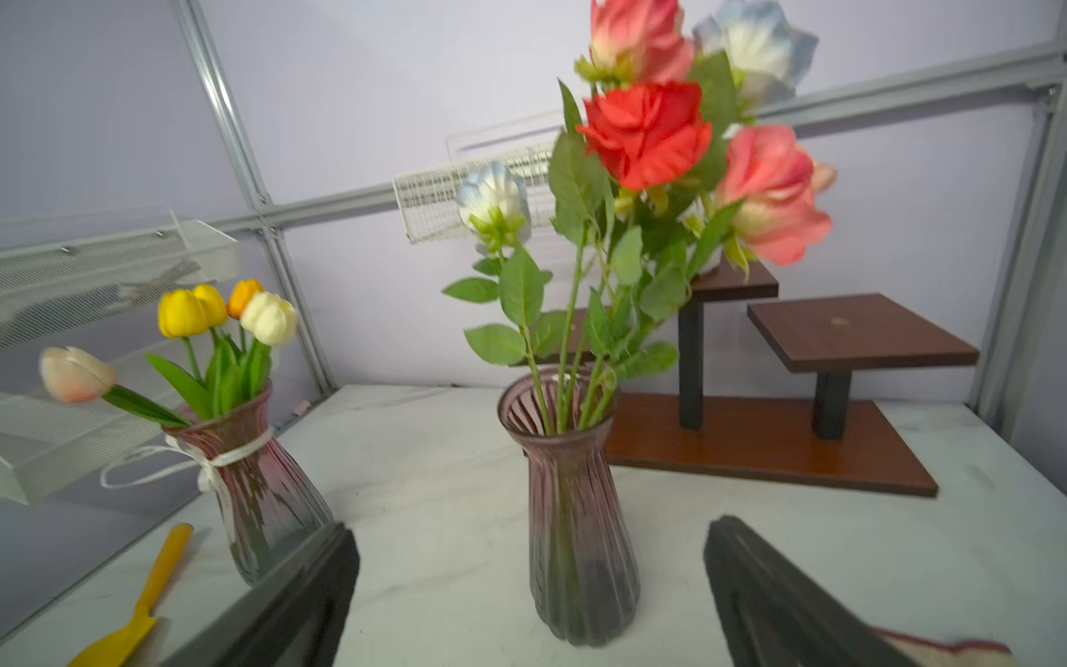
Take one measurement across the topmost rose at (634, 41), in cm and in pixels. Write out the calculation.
True size: about 6.7 cm
Edge pixels: (591, 41), (690, 41)
Apparent size = 690 - 591 = 99 px
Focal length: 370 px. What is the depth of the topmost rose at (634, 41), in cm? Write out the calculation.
Distance = focal length * true size / apparent size = 370 * 6.7 / 99 = 25.0 cm
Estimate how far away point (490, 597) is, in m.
0.386
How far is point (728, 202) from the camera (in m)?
0.228
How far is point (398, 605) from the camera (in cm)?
39.6
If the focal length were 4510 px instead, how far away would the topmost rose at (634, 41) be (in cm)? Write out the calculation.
Distance = focal length * true size / apparent size = 4510 * 6.7 / 99 = 305.2 cm
